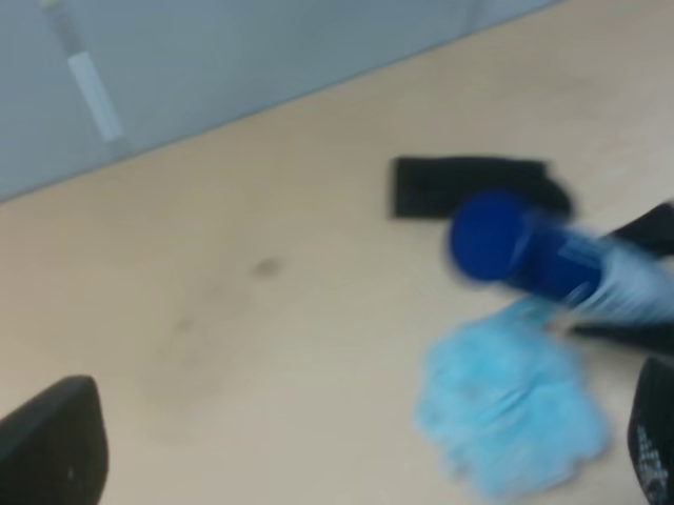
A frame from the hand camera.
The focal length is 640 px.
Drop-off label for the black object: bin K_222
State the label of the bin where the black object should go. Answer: Bin K_222
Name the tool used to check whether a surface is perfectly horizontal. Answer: A spirit level.
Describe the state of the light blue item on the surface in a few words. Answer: Crumpled and bunched up.
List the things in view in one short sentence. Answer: A blue-capped bottle-like object, a black object, a crumpled light blue item and dark gripper fingers are on or above a beige surface.
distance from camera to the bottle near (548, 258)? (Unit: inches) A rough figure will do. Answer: 15 inches
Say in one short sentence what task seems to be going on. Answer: The gripper seems to be approaching a few items on a table, perhaps to pick one up.
